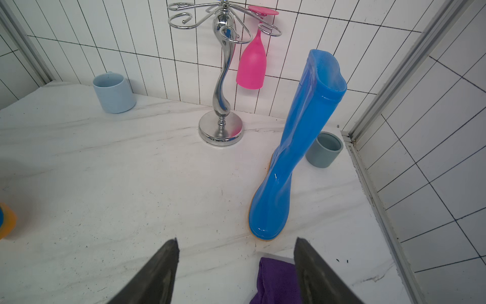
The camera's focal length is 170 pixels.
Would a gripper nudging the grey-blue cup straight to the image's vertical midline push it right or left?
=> Left
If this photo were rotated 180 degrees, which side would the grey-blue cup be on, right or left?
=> Left
